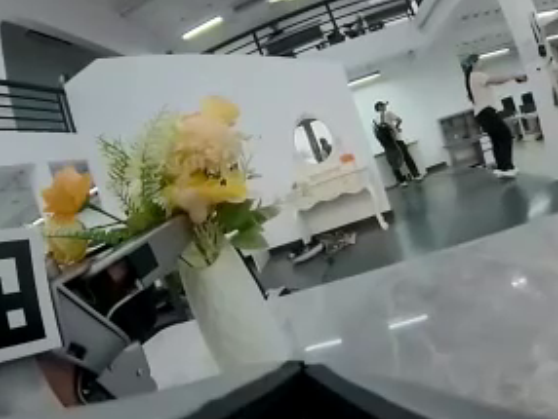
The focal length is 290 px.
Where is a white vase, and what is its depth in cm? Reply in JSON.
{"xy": [235, 316], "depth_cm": 27.2}
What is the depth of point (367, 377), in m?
0.302
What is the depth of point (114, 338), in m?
0.159
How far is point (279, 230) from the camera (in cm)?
370.1
